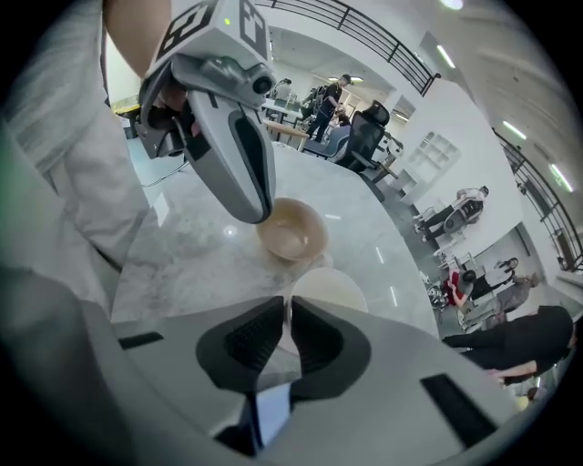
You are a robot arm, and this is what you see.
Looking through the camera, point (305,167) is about 17.2 inches away.
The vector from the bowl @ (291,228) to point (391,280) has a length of 10.3 inches.
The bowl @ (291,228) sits 9.9 inches from the camera.
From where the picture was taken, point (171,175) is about 9.7 inches away.
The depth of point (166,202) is 8.1 inches.
